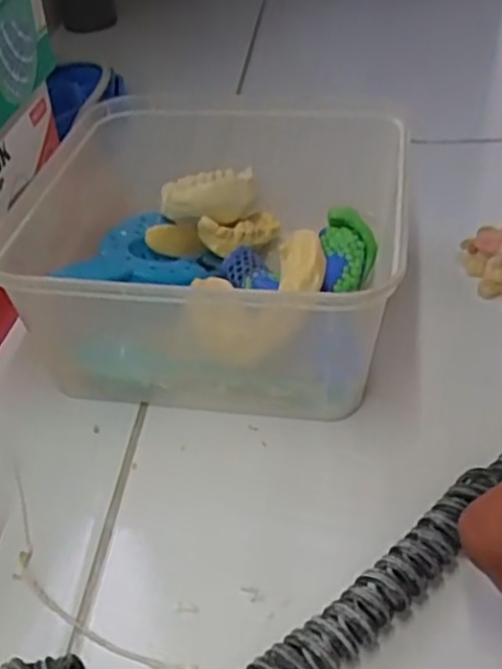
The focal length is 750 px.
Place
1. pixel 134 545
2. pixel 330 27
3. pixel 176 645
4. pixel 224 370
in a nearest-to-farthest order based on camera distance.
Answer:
pixel 176 645
pixel 134 545
pixel 224 370
pixel 330 27

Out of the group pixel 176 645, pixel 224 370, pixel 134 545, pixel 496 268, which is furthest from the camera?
pixel 496 268

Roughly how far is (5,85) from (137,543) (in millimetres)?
210

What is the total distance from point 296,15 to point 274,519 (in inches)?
29.93

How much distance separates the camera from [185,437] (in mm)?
304

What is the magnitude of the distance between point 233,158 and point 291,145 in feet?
0.104

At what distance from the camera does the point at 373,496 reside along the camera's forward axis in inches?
11.16

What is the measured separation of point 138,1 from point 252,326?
0.841 m

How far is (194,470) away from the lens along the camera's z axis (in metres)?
0.292

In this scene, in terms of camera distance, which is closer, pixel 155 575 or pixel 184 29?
pixel 155 575

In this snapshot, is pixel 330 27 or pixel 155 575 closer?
pixel 155 575

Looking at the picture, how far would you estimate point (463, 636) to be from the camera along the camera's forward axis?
0.772ft

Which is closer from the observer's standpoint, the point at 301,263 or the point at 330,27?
the point at 301,263

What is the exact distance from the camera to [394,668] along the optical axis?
0.754 feet

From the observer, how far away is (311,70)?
0.995 meters

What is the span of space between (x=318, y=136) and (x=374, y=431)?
153 mm

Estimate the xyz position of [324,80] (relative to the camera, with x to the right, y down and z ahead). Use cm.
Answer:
(9.8, -34.4, 101.9)

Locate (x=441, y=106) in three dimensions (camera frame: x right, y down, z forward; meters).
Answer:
(0.279, -0.335, 1.119)

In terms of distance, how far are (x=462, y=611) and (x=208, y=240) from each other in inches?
7.65

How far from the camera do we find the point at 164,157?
392mm

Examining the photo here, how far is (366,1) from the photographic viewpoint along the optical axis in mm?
862

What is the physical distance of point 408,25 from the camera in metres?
0.923

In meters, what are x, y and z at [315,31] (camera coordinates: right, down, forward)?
(0.078, -0.369, 0.917)
